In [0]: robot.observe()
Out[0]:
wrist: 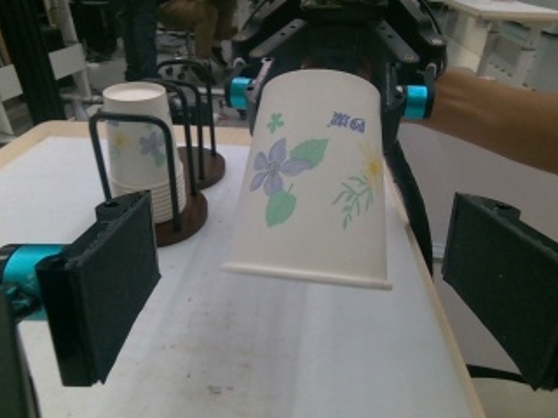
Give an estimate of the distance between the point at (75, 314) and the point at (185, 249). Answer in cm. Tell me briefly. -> Best guess: 30.6 cm.
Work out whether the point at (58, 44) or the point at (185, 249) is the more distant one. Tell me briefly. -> The point at (58, 44) is the farther one.
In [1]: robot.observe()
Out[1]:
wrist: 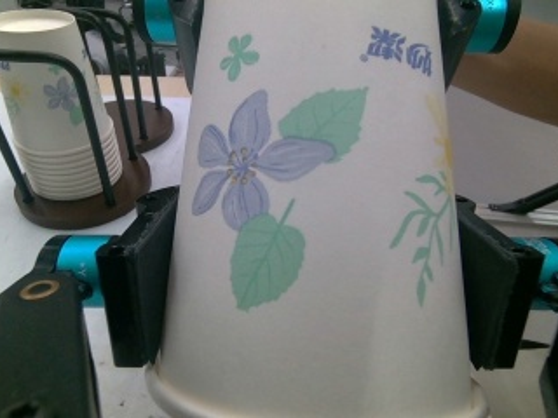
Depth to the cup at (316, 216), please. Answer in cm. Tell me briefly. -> 6.8 cm.
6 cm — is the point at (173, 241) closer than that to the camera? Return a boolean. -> False
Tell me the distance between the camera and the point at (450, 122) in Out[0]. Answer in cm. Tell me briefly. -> That's 35.1 cm.
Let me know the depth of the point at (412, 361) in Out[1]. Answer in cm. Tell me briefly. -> Approximately 6.8 cm.
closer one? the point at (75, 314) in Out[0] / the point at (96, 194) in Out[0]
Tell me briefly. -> The point at (75, 314) in Out[0] is nearer.
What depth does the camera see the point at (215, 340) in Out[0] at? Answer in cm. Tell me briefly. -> Maybe 27.8 cm.
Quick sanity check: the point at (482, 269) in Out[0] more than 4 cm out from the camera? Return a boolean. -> True
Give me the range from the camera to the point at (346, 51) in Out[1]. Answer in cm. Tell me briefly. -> That's 7.0 cm.
